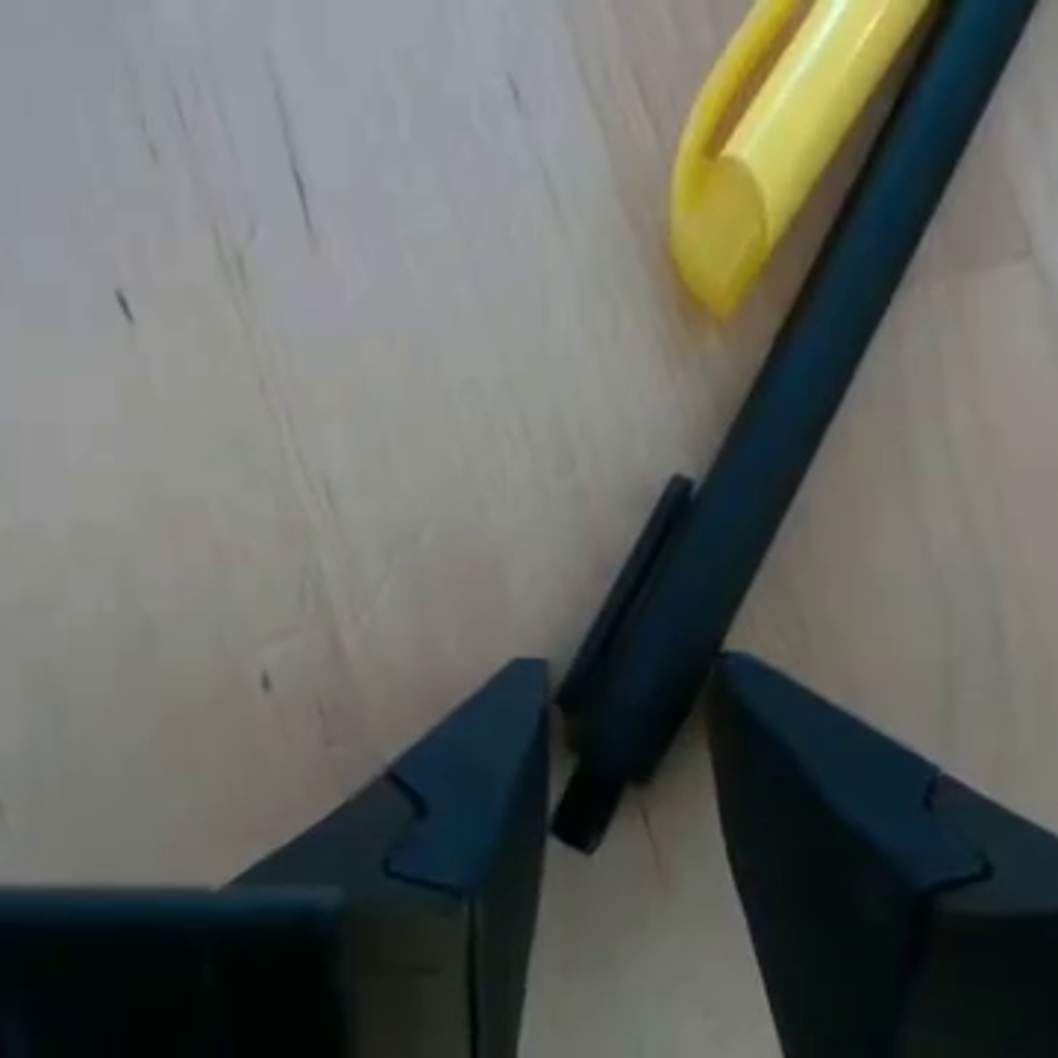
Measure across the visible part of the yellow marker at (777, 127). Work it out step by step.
Physical size ≈ 1.6 cm
Edge pixels: (706, 82), (829, 161)
Size in the image = √((829 - 706)² + (161 - 82)²) = 146 px
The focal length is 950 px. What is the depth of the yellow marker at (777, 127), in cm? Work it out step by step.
Distance = focal length · physical size / size in the image = 950 · 1.6 / 146 = 10.4 cm
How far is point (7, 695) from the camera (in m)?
0.10
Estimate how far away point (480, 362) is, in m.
0.11
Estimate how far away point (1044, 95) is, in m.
0.11
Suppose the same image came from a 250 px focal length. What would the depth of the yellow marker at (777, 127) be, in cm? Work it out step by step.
Distance = focal length · physical size / size in the image = 250 · 1.6 / 146 = 2.7 cm
